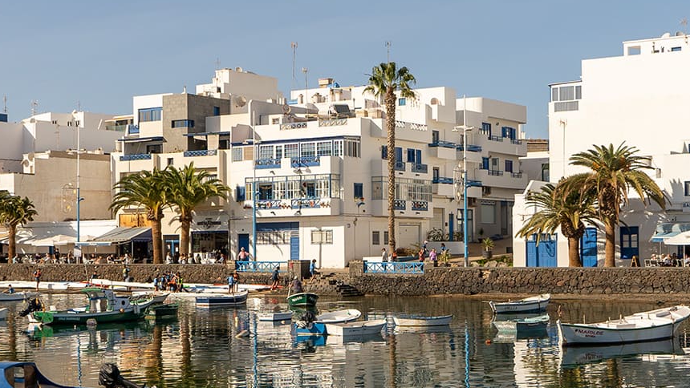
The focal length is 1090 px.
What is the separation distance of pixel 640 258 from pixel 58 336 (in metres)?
41.3

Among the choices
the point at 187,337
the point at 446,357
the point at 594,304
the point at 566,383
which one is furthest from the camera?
the point at 594,304

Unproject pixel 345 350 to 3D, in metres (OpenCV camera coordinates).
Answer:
(0.01, 7.10, 48.99)

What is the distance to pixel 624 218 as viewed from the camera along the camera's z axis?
78.0m

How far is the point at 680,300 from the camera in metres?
68.7

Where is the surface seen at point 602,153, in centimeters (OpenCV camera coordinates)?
(1716, -267, 7281)

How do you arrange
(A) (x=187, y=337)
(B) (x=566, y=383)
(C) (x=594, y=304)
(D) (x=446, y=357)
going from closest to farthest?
(B) (x=566, y=383)
(D) (x=446, y=357)
(A) (x=187, y=337)
(C) (x=594, y=304)

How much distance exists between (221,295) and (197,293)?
2.63 meters

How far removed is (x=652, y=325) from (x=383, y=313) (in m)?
19.3

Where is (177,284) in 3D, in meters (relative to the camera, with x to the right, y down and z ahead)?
(-12.19, 6.65, 78.83)

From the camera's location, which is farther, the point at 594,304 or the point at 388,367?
the point at 594,304

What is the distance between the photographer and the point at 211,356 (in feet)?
152

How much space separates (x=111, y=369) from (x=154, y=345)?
20.4m

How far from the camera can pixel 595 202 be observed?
7373 centimetres

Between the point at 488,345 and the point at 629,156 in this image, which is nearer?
the point at 488,345

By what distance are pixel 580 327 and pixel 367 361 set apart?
941 cm

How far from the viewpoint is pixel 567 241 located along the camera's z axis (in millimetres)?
77964

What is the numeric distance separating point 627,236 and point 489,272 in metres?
10.2

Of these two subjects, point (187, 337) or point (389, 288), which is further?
point (389, 288)

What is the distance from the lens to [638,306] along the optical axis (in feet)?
221

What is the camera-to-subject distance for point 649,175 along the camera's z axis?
255 ft

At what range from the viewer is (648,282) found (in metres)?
71.0

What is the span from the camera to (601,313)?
63452mm
